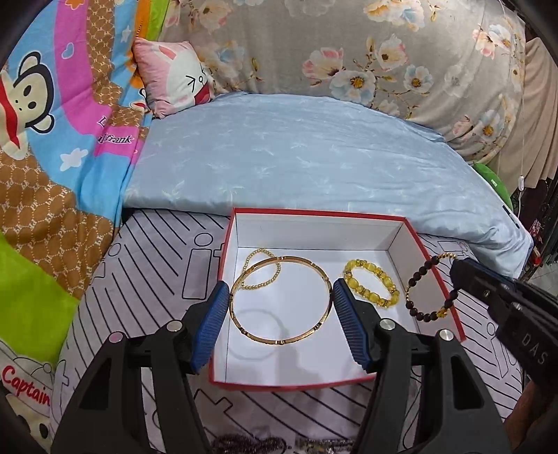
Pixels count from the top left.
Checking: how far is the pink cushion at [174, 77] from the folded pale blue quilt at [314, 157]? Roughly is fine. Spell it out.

Sixty-one centimetres.

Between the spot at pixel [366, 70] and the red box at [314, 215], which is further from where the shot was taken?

The spot at pixel [366, 70].

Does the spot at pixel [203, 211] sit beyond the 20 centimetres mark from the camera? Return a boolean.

True

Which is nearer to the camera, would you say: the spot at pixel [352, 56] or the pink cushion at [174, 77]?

The pink cushion at [174, 77].

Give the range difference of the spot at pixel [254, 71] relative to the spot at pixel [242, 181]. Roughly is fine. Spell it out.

Forty-five centimetres.

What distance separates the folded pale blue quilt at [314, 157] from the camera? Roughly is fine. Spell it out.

Forty-two centimetres.

